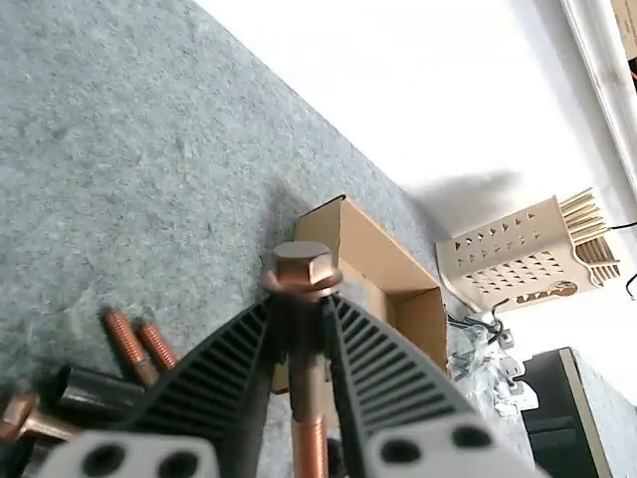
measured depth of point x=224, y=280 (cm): 27.8
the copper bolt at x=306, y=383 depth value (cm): 11.5
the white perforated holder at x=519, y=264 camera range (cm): 53.8
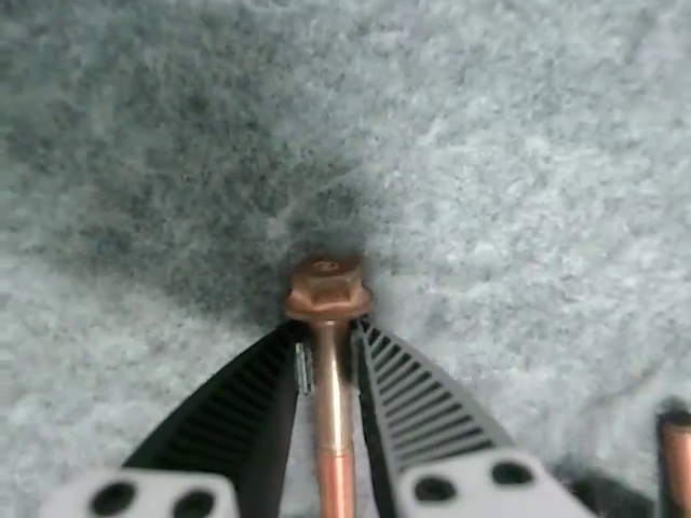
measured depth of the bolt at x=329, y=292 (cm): 10.4
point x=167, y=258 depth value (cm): 11.5
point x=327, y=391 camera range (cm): 11.2
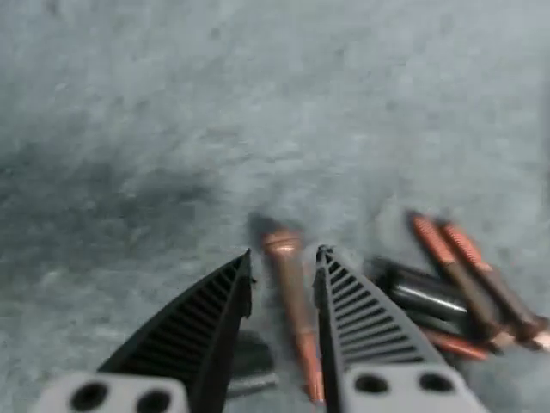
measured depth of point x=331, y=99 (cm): 21.2
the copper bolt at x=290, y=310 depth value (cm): 17.3
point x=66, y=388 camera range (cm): 7.1
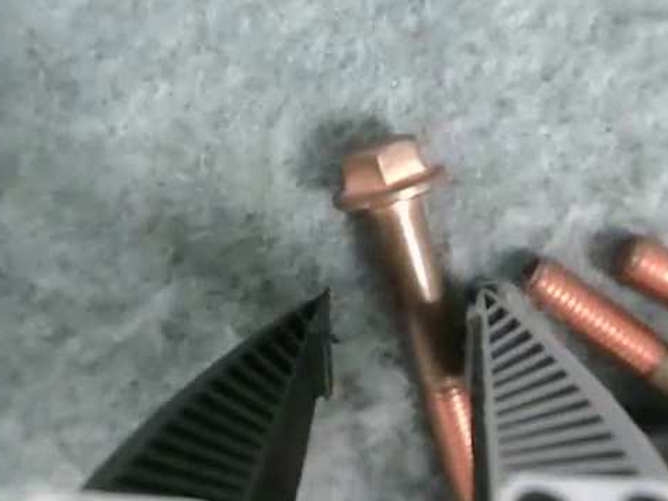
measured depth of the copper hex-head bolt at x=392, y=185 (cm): 10.4
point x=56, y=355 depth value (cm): 12.9
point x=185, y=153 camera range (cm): 11.9
